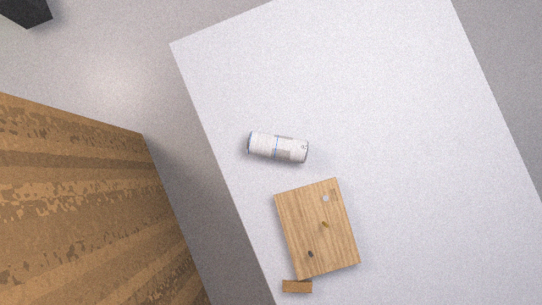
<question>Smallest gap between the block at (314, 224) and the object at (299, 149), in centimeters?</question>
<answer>5 cm</answer>
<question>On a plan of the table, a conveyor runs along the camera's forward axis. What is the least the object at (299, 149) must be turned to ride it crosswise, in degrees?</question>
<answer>10°</answer>
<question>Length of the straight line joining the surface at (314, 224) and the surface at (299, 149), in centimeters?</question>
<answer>17 cm</answer>
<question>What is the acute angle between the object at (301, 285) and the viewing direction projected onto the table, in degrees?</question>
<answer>84°</answer>
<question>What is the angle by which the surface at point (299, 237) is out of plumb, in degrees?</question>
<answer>90°</answer>
